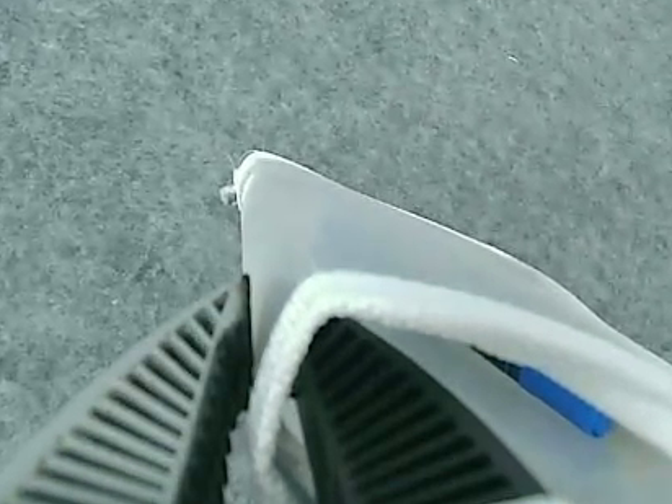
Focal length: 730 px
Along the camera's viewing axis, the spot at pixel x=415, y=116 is 30.0 centimetres out.
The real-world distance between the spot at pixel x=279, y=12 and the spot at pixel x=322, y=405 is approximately 22.8 centimetres.
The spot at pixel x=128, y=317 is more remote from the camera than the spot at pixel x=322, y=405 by 15.7 centimetres.
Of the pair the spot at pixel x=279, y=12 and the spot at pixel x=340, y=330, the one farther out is the spot at pixel x=279, y=12.
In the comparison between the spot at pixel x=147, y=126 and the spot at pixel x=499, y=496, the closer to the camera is the spot at pixel x=499, y=496.
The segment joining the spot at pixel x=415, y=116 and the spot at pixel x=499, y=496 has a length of 23.2 centimetres.
